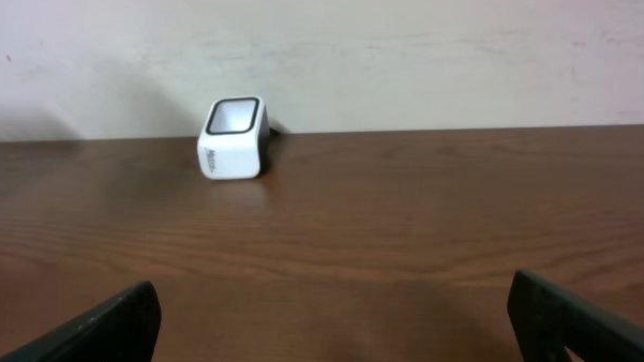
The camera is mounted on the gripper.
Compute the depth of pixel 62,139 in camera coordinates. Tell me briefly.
The range from the camera to pixel 62,139 is 0.71 m.
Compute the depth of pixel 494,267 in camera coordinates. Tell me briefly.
The range from the camera to pixel 494,267 is 0.31 m.
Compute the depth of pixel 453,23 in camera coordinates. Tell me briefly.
The range from the camera to pixel 453,23 is 0.50 m.
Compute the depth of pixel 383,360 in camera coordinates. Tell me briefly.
The range from the camera to pixel 383,360 is 0.25 m.
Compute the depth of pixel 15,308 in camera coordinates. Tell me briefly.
The range from the camera to pixel 15,308 is 0.33 m.
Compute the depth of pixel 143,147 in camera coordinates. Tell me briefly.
The range from the camera to pixel 143,147 is 0.64 m.
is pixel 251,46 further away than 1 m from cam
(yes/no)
No.
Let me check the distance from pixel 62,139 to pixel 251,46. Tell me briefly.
A straight line from pixel 62,139 to pixel 251,46 would be 0.46 m long.
